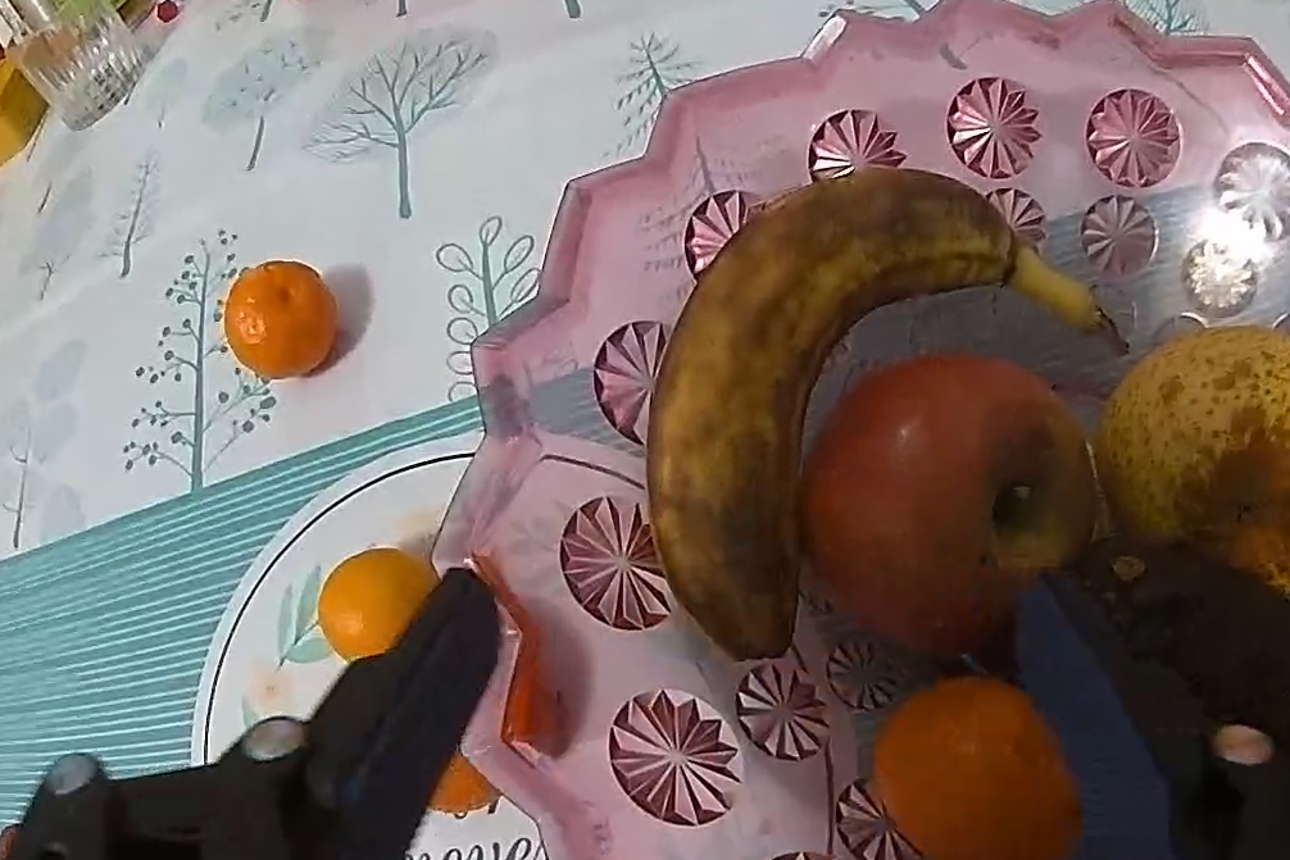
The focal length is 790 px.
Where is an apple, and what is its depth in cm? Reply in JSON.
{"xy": [949, 479], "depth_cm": 14.5}
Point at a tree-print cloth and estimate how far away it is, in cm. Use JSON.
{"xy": [394, 127], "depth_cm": 30.4}
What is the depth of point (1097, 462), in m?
0.171
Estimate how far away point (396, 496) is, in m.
0.222
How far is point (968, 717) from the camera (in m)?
0.127
